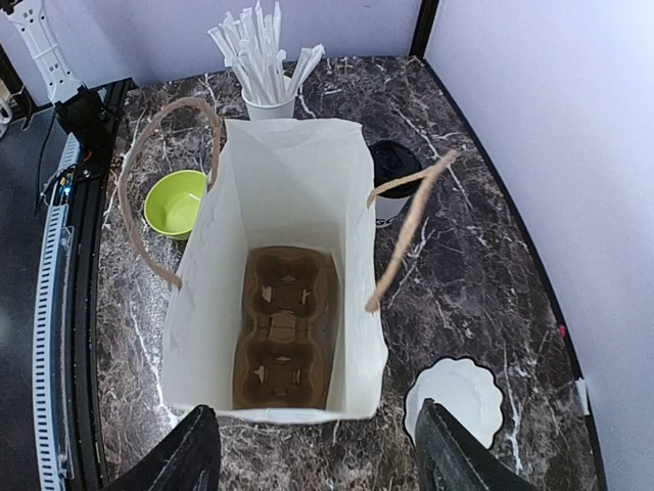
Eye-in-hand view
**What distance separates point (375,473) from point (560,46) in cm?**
65.6 centimetres

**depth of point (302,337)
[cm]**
43.1 centimetres

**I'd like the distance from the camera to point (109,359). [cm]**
41.6 centimetres

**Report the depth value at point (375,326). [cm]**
20.1 centimetres

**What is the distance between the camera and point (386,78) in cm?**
70.7 centimetres

